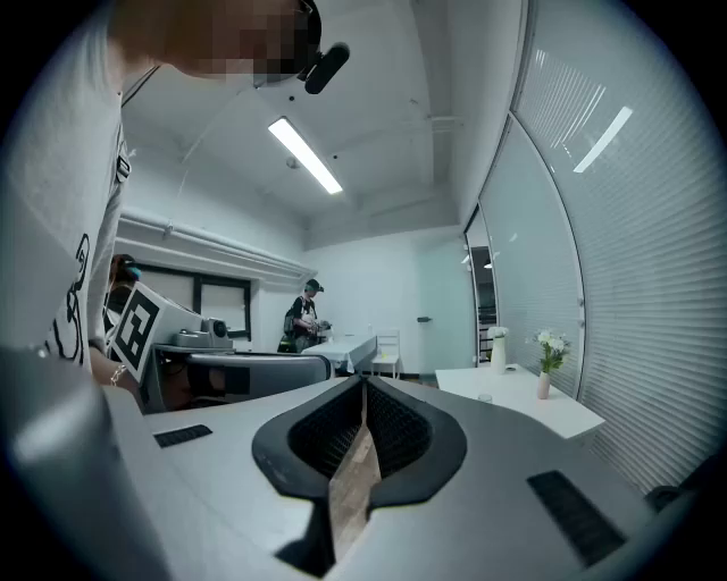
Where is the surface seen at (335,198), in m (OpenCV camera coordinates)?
(-0.598, -1.897, 3.165)

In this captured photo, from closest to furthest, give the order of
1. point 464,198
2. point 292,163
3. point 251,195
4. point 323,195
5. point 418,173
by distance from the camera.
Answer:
point 292,163, point 464,198, point 251,195, point 418,173, point 323,195

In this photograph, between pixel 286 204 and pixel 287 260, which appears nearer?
pixel 287 260

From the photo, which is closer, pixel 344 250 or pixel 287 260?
pixel 287 260

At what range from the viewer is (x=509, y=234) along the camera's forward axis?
44.80 inches

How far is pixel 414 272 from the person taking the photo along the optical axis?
2802 millimetres

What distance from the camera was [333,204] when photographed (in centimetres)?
336.3

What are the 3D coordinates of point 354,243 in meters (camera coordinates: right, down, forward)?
(-0.202, -0.945, 3.236)

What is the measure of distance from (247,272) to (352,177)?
2.423 metres

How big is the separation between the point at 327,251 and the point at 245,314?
1975 mm

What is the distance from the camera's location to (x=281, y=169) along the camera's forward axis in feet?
7.374

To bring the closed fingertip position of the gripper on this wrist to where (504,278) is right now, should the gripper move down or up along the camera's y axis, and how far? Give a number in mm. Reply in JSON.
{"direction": "up", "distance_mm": 179}

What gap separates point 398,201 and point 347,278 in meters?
1.795

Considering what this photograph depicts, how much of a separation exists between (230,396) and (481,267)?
338.4 cm

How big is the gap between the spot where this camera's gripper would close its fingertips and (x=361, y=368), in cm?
286.6

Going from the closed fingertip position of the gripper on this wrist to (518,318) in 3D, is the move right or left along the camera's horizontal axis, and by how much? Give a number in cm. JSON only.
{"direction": "right", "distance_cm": 125.2}

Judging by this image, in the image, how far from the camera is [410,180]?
9.478 ft

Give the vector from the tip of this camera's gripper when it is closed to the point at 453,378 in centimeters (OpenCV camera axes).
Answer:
(56.7, 49.5, 84.4)

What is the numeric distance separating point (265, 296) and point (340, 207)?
2.376 metres

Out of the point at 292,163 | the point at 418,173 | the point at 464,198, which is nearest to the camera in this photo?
the point at 292,163

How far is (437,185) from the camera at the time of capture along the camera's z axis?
9.233 ft

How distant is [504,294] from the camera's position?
1359 millimetres

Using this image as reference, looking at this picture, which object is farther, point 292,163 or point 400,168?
point 400,168

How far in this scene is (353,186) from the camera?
295.3 centimetres

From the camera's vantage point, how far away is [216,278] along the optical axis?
2181 mm

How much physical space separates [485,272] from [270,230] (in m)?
3.929

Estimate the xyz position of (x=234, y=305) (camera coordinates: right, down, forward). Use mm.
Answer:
(-2202, 230, 2473)
